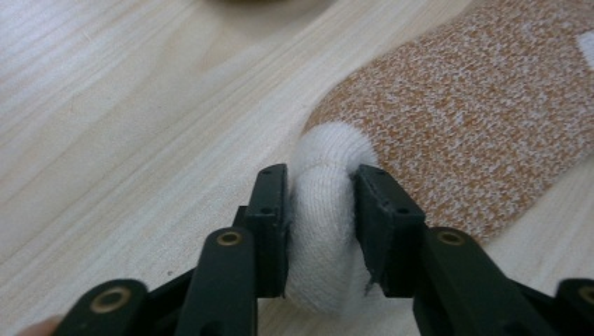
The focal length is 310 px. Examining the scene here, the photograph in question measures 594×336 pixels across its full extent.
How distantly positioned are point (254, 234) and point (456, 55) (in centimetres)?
13.1

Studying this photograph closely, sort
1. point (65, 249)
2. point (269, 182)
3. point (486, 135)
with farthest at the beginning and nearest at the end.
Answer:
point (486, 135)
point (65, 249)
point (269, 182)

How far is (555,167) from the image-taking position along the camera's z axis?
0.431 ft

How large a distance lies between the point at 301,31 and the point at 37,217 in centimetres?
13.6

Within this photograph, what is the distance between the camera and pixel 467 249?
0.063 metres

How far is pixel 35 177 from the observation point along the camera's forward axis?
116 mm

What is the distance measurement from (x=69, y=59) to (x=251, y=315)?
0.483ft

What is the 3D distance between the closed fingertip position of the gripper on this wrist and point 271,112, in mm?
43

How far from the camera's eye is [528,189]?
0.127 meters

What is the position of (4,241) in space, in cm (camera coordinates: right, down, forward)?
(-10.3, 2.6, 10.7)

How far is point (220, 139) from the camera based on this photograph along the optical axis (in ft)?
0.416

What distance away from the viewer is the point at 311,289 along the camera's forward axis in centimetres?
8.4

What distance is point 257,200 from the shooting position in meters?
0.077

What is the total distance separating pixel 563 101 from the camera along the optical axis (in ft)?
0.460

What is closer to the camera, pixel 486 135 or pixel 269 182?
pixel 269 182

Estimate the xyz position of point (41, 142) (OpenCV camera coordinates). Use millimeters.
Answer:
(-102, -10, 120)

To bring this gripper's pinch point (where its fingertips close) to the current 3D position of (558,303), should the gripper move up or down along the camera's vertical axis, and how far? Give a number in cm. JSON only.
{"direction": "down", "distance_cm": 1.8}

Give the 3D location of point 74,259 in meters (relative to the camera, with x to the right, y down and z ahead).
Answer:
(-0.079, 0.032, 0.107)

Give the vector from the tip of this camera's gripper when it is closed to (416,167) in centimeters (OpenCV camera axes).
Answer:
(3.8, -0.8, 0.7)

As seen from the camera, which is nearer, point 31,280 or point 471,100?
point 31,280

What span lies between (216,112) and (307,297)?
85mm

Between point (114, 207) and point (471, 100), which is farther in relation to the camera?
point (471, 100)

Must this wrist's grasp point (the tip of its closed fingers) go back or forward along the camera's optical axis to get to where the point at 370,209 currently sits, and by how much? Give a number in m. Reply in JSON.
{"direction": "back", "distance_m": 0.032}

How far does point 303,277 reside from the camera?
0.084m

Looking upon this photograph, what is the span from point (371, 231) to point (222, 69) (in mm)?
101

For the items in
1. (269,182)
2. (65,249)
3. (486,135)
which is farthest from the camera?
(486,135)

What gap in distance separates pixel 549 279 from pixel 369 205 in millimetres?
91
